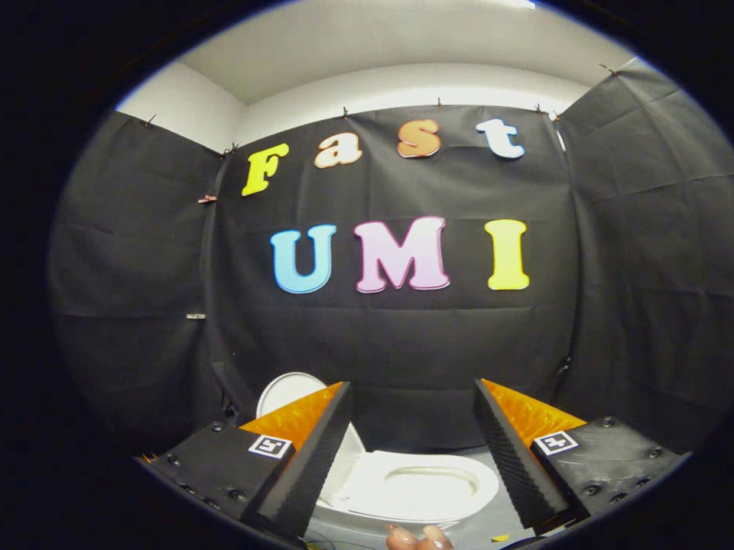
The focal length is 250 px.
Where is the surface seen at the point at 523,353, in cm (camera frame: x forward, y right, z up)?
(79.8, 61.5, -36.9)

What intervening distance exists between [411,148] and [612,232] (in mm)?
949

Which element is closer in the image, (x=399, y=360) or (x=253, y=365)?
(x=399, y=360)

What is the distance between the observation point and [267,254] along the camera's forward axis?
3.716ft

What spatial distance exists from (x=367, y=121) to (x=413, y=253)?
861mm

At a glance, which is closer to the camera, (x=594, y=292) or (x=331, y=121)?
(x=594, y=292)

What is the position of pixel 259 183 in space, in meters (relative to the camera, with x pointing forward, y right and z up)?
(1.179, -0.619, 0.567)

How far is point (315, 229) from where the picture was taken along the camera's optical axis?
1072mm

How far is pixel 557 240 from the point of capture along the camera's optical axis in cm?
76.6

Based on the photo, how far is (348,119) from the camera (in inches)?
42.57

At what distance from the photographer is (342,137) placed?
1079 mm

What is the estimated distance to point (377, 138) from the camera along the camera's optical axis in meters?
1.023

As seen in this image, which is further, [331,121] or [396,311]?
[331,121]

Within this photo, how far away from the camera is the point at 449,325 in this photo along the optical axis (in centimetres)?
89.4

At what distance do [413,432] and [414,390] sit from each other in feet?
1.012

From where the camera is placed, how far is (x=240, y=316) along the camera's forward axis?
117.6cm

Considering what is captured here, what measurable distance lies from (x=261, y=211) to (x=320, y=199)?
0.344m

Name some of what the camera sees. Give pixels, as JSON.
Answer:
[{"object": "white wall", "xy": [407, 83]}, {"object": "white ceramic toilet", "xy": [407, 489]}, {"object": "small yellow scrap", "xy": [501, 538]}]
